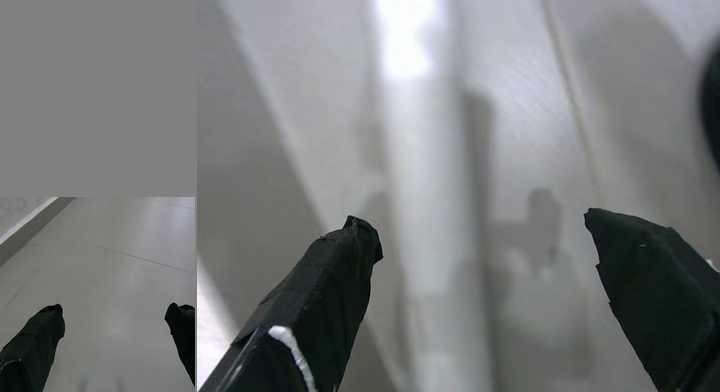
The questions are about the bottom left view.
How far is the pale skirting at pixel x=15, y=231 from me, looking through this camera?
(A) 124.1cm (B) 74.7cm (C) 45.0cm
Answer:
(B) 74.7cm
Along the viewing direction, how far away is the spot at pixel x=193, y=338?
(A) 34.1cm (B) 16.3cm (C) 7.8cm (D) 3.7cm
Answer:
(C) 7.8cm
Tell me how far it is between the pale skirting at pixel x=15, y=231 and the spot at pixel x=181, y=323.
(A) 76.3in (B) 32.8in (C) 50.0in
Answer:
(B) 32.8in
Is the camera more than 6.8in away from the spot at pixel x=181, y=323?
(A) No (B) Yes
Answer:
(A) No
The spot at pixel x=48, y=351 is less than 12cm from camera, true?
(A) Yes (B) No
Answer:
(A) Yes
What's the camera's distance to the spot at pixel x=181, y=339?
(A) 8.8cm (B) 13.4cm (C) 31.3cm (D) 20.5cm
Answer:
(A) 8.8cm
